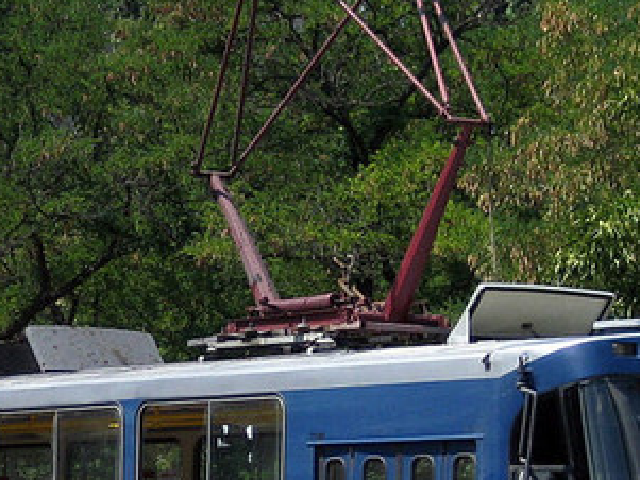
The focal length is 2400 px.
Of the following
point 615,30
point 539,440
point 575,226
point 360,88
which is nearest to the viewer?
point 539,440

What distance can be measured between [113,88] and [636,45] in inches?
598

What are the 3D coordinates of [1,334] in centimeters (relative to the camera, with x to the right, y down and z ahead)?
(-512, 152, 3847)

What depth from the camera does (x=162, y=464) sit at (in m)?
13.4

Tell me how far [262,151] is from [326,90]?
9.15 feet

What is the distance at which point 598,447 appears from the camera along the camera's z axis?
11319 mm

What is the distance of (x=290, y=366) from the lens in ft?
42.1

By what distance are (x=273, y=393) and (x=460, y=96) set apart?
91.5ft

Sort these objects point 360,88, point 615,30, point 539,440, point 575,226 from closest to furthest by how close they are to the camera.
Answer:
1. point 539,440
2. point 575,226
3. point 615,30
4. point 360,88

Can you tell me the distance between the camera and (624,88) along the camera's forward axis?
66.1 feet

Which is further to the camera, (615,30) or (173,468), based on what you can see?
(615,30)

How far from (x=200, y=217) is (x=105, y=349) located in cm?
2204

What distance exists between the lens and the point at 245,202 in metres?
37.0

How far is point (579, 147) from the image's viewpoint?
26.2 metres

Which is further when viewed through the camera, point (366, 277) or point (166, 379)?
point (366, 277)

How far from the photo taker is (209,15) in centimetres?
4103

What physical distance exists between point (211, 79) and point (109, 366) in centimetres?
2552

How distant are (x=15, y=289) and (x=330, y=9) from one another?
709cm

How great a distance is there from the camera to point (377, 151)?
4023 cm

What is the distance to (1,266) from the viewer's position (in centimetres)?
3883

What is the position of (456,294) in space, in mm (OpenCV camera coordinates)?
(2162, 860, 38499)

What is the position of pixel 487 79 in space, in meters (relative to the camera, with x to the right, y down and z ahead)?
(2.90, -2.78, 41.66)

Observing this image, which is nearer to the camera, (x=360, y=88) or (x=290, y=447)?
(x=290, y=447)
